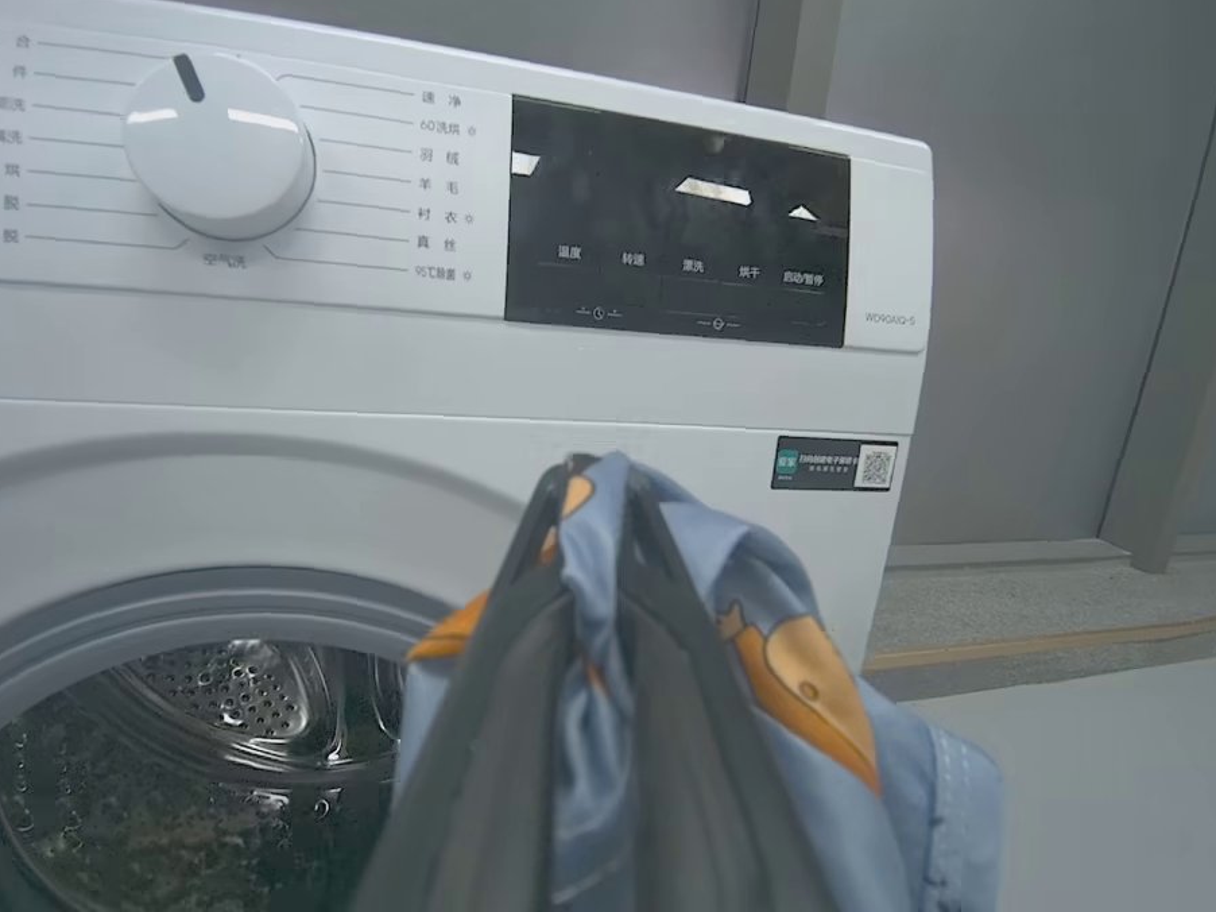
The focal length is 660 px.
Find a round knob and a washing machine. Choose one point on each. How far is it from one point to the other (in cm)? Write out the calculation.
Round knob: pixel (217, 138), depth ≈ 21.9 cm
Washing machine: pixel (223, 275), depth ≈ 22.8 cm
Offset in the image plane ≈ 4.5 cm
Depth offset = 22.8 - 21.9 = 0.9 cm
Straight-line distance = sqrt(offset in the image plane^2 + depth offset^2) = sqrt(4.5^2 + 0.9^2) = 4.6 cm
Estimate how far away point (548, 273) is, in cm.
26.1
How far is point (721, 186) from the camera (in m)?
0.28
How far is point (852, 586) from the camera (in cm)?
31.3
